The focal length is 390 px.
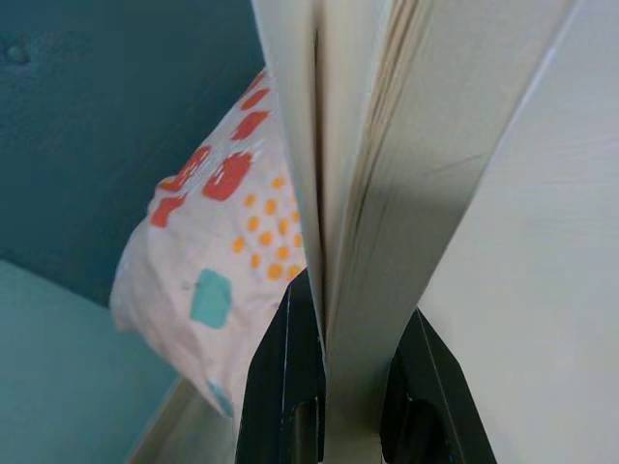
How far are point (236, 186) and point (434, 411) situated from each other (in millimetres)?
383

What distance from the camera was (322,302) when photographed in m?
0.065

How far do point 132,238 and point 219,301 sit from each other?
230mm

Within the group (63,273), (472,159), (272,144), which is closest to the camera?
(472,159)

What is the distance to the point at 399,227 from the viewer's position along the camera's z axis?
5.6cm

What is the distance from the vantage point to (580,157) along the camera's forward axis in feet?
1.251

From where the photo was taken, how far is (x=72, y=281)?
62.0 cm

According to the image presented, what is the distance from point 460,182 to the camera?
0.054 metres

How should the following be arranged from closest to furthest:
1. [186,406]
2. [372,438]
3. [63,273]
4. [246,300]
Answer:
1. [372,438]
2. [246,300]
3. [63,273]
4. [186,406]

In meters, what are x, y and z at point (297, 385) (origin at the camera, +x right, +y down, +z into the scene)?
(-0.002, 0.025, 0.062)

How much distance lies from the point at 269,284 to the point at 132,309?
0.224 m

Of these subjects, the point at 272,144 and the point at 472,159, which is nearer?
the point at 472,159

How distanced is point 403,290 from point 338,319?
0.011 m

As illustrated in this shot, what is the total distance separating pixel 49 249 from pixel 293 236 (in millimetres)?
426

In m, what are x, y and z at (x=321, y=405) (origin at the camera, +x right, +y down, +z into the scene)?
(0.002, 0.028, 0.062)

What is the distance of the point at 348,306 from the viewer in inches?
2.37

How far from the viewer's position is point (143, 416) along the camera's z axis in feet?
2.909

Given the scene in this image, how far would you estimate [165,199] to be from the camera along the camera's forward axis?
1.614 ft

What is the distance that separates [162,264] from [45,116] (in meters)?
0.310

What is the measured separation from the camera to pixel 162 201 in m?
0.493

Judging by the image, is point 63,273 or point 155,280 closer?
point 155,280

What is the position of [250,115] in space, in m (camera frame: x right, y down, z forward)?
(-0.078, -0.151, 0.532)

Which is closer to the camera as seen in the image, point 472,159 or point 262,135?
point 472,159
